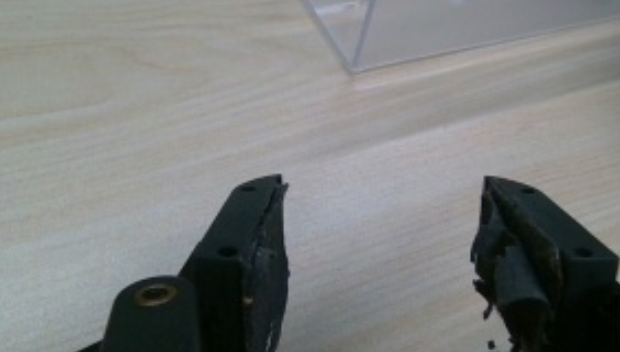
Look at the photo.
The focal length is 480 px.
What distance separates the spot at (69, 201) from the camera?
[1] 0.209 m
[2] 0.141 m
[2]
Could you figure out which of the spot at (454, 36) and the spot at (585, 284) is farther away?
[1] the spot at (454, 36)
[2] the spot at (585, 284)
[1]
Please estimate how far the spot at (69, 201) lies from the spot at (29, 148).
0.024 m.
